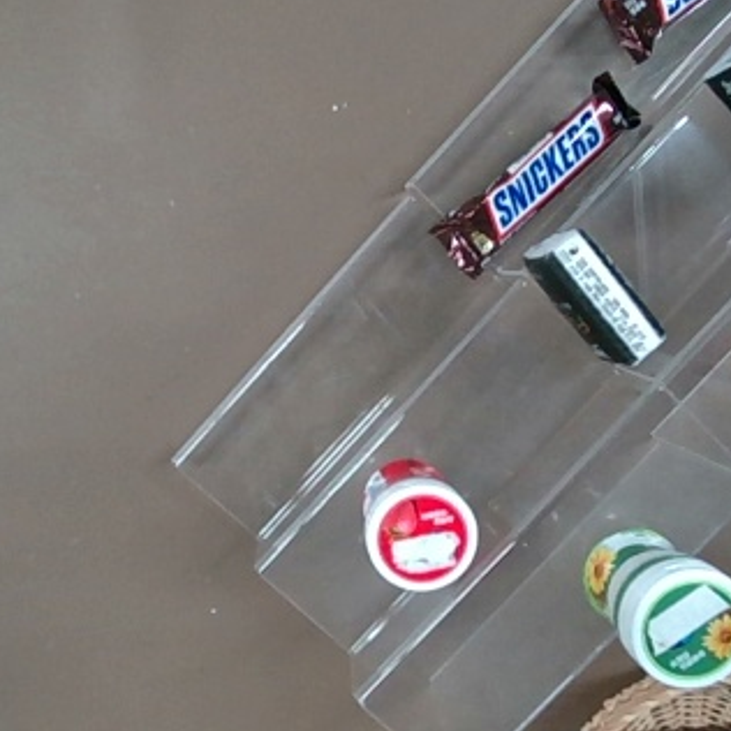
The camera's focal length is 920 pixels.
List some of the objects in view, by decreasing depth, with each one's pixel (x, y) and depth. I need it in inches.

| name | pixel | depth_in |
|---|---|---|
| chocolate bar | [484, 223] | 20.1 |
| chocolate bar | [584, 283] | 16.5 |
| white red round container | [422, 535] | 15.5 |

